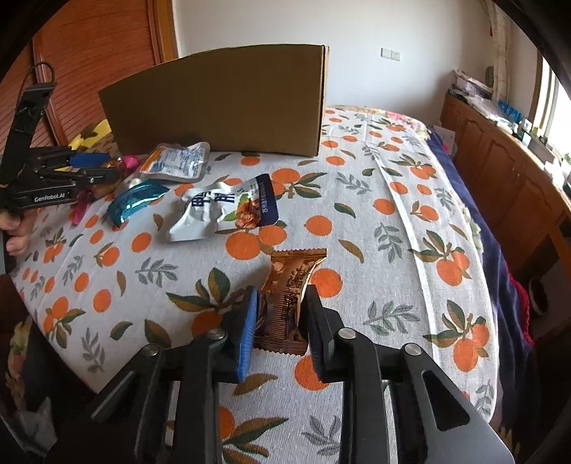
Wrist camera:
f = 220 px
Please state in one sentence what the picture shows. The picture shows a gripper positioned over a table with a patterned cloth, on which lie several shiny wrappers and a large brown box.
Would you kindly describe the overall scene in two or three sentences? An indoor table is covered with a pale cloth printed with orange fruit and leaves, and a brown wrapper lies between the dark jaws of a gripper in the foreground. Further wrappers are grouped towards the left, near a second black device and a hand, with a large brown box behind them. Wooden cabinets with assorted items on top stand along the right side of the room.
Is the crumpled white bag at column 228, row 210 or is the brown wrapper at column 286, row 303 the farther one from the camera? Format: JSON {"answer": "crumpled white bag"}
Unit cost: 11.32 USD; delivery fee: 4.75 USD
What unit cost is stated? The stated unit cost is 11.32 USD.
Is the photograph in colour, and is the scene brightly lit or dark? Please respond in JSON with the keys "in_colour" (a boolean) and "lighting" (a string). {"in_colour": true, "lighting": "brightly lit"}
